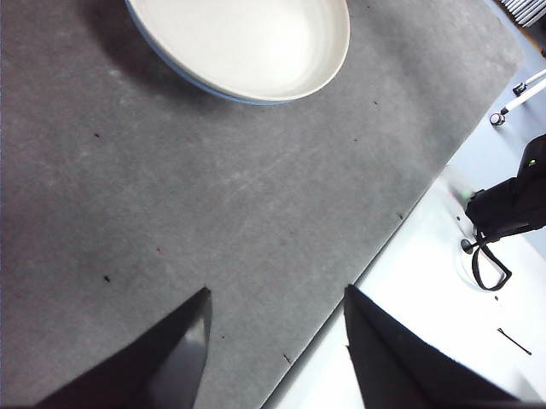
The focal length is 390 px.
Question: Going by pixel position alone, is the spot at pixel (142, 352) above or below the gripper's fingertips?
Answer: Below

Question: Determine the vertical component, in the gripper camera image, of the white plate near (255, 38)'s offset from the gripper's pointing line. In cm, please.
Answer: 9 centimeters up

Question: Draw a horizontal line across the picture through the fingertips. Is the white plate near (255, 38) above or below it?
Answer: Above

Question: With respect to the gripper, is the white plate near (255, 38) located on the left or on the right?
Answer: Left

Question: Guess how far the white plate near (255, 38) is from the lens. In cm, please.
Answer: About 40 centimeters

